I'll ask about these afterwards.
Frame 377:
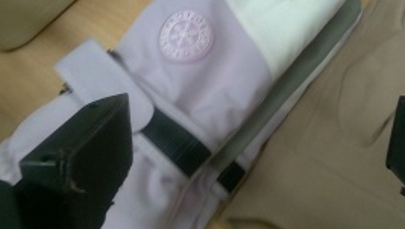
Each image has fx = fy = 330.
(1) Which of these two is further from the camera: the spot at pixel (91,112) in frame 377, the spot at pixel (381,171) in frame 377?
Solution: the spot at pixel (381,171) in frame 377
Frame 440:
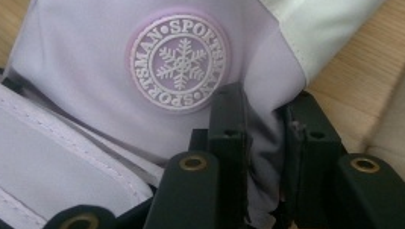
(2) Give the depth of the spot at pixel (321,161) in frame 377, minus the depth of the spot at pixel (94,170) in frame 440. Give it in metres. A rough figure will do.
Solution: 0.10 metres
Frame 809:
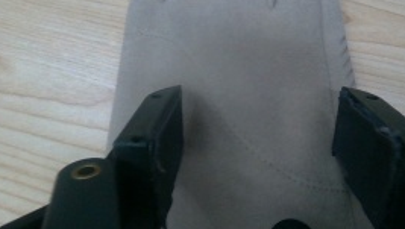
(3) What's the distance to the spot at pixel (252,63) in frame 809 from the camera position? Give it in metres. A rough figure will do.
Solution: 0.10 metres
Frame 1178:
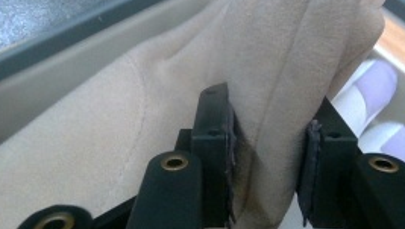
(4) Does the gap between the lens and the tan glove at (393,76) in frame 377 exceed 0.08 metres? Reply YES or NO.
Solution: YES
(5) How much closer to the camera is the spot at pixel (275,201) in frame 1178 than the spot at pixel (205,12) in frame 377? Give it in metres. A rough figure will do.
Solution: 0.08 metres
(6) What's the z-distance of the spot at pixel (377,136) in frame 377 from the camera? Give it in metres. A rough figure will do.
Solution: 0.18 metres
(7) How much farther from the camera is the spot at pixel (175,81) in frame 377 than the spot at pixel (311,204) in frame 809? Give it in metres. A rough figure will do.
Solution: 0.08 metres
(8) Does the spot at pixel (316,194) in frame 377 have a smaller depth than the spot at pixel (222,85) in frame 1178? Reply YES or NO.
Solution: NO
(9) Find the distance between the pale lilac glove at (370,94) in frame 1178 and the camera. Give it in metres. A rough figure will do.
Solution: 0.15 metres
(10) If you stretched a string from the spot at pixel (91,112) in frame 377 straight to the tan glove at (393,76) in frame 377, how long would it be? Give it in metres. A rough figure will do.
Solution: 0.18 metres
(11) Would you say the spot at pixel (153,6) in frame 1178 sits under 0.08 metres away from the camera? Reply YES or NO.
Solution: NO
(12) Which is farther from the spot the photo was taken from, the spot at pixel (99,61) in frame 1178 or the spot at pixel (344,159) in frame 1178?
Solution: the spot at pixel (99,61) in frame 1178
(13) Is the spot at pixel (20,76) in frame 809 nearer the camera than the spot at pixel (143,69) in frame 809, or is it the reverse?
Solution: the spot at pixel (143,69) in frame 809
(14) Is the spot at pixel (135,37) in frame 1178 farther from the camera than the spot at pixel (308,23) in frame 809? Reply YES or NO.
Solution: YES
